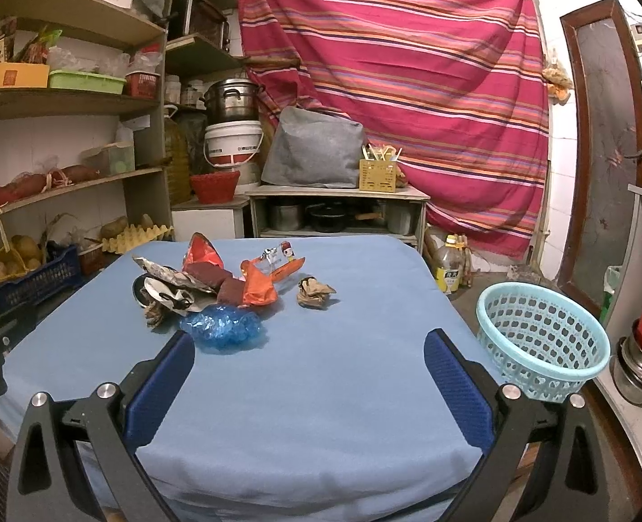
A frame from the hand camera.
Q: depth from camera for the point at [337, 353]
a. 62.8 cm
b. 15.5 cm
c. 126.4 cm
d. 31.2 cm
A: d
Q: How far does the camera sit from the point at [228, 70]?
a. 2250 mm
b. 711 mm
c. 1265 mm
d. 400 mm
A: c
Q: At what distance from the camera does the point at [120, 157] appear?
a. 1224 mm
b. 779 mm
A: b
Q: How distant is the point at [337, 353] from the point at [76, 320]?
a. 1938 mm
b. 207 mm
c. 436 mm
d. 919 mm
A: c
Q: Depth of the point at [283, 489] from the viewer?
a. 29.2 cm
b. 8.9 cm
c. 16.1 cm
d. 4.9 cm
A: c
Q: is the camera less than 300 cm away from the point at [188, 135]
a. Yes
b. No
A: a
